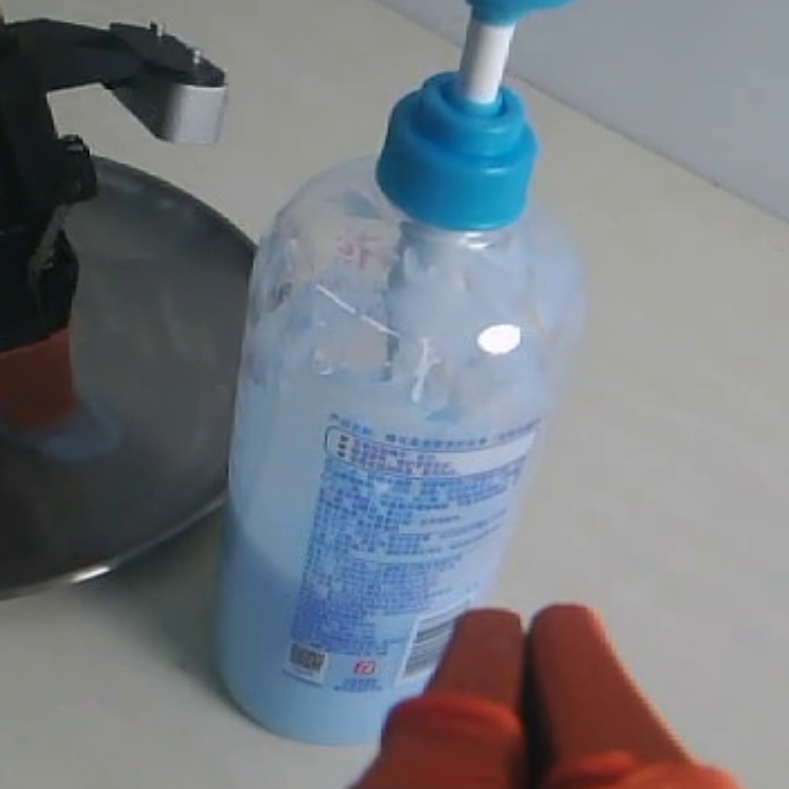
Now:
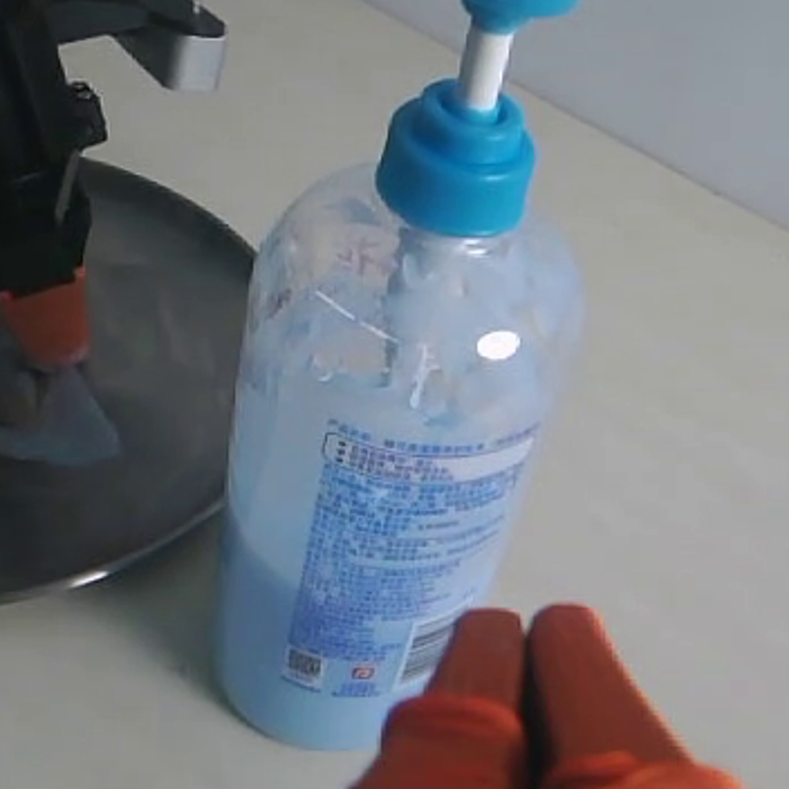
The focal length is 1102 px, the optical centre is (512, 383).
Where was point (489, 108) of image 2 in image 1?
[490, 101]
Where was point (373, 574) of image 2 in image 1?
[375, 569]
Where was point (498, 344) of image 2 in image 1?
[500, 337]
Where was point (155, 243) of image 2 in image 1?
[155, 237]
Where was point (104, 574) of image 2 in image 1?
[105, 570]
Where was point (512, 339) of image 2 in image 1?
[513, 333]
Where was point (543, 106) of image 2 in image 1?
[545, 100]
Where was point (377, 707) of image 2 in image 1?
[378, 703]
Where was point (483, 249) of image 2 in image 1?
[484, 243]
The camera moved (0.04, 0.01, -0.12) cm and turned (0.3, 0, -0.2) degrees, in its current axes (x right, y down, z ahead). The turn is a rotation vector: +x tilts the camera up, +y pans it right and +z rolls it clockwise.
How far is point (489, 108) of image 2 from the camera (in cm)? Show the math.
Same point in image 1: (490, 101)
Lens distortion: small
Corrected for the turn = (490, 101) rotated by (-0.3, 0, 0.2) degrees = (491, 107)
Disparity in x = 491 − 489 = 2 px, too small to triangulate
Depth by eye ≈ 24.4 cm
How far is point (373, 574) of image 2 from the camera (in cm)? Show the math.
Same point in image 1: (375, 569)
Lens distortion: small
Corrected for the turn = (375, 569) rotated by (-0.3, 0, 0.2) degrees = (374, 574)
Disparity in x = 374 − 373 = 1 px, too small to triangulate
Depth by eye ≈ 29.3 cm
